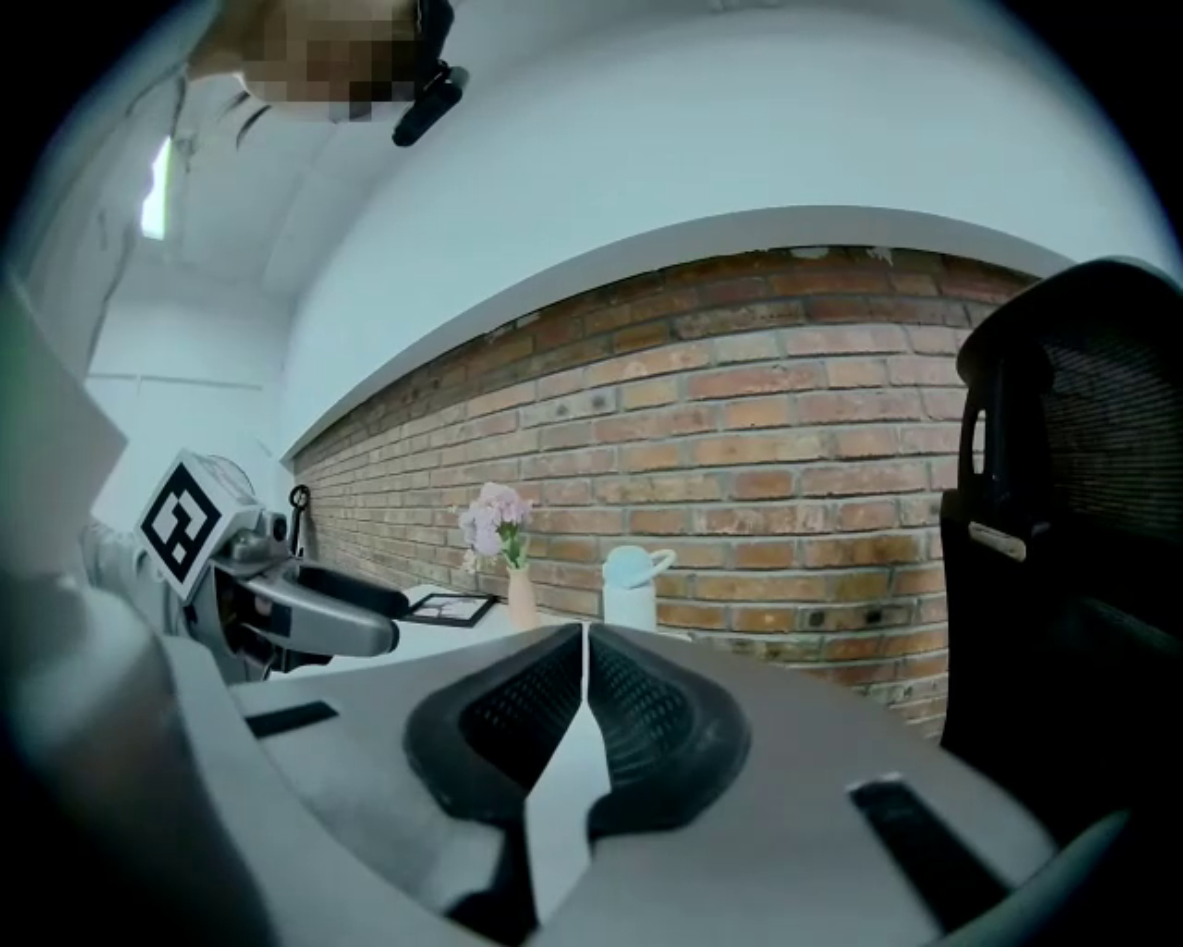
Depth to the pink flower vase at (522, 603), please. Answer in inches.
20.8

